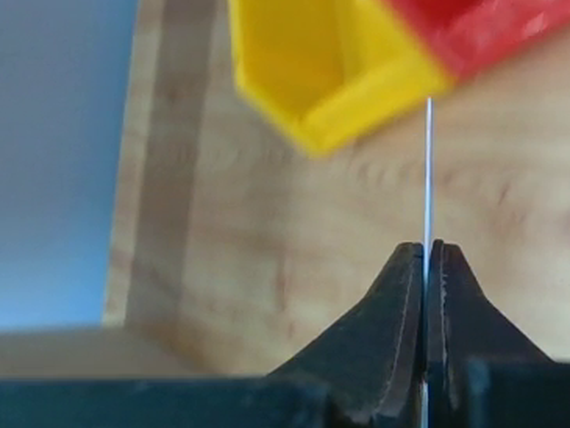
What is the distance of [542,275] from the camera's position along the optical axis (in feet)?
1.016

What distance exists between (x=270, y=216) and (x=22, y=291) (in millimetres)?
377

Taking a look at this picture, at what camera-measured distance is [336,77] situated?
0.434 meters

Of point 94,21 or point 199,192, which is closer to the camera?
point 199,192

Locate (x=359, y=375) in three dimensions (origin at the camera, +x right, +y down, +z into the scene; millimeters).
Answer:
(9, 19, 78)

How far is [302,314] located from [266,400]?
441 millimetres

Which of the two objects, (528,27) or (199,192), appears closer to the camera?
(528,27)

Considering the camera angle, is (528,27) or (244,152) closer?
(528,27)

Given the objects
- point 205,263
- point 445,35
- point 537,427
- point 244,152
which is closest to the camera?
point 537,427

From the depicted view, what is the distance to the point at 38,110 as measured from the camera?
0.752 metres

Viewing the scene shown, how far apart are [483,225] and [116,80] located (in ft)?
1.805

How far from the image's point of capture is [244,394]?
3.5 cm

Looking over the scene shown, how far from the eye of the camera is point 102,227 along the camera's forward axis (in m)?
0.804

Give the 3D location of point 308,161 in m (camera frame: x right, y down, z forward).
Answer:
(0.018, -0.037, 0.474)

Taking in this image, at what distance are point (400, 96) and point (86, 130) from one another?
0.503 m

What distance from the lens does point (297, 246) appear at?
1.576 feet

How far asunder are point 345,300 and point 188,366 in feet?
0.711

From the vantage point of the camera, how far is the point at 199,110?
61.4 cm

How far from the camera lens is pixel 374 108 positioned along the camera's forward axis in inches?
14.64

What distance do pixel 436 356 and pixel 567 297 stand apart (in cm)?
24.4

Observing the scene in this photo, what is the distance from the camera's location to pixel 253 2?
0.415 metres

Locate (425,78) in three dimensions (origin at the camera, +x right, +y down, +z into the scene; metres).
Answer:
(0.072, -0.070, 0.336)

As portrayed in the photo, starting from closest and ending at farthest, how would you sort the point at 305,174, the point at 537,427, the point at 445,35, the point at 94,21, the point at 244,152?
the point at 537,427
the point at 445,35
the point at 305,174
the point at 244,152
the point at 94,21
